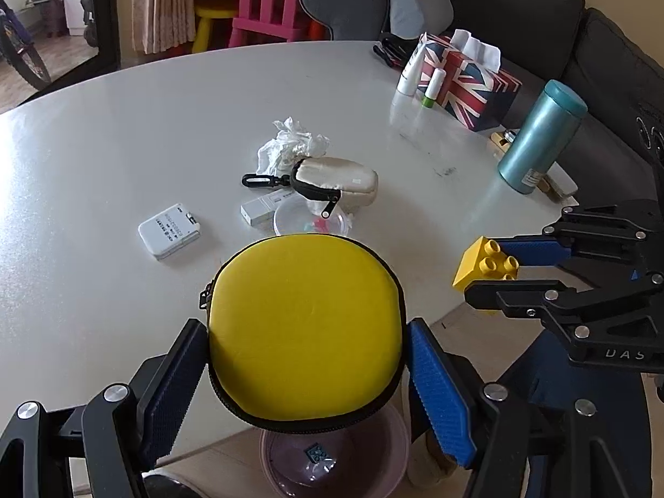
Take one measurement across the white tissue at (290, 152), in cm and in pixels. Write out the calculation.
Physical size: about 5.4 cm
Edges: (278, 175), (304, 128)
Size in the image = sqrt((304 - 278)^2 + (175 - 128)^2) = 54 px
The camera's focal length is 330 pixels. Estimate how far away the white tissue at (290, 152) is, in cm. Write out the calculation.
Distance = focal length * physical size / size in the image = 330 * 5.4 / 54 = 33.0 cm
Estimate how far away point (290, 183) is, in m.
0.311
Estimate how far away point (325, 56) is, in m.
0.538
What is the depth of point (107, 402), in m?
0.066
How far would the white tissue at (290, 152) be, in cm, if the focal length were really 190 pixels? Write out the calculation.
Distance = focal length * physical size / size in the image = 190 * 5.4 / 54 = 19.0 cm
